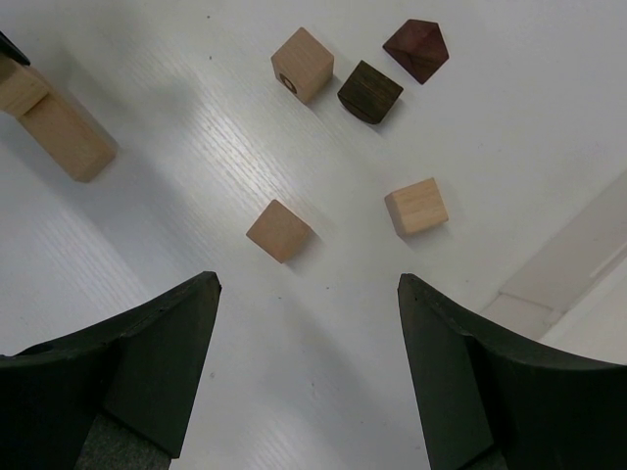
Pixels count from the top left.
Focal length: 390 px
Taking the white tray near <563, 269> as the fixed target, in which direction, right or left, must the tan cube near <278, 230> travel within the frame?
right
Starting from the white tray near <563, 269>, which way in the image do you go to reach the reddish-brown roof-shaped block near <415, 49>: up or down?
up
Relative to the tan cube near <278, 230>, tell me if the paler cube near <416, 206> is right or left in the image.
right
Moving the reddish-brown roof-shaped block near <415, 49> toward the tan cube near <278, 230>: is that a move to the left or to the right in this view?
left
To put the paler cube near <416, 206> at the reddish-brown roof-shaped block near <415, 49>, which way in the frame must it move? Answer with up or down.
up
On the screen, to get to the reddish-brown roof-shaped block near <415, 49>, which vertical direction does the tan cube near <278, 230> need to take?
up
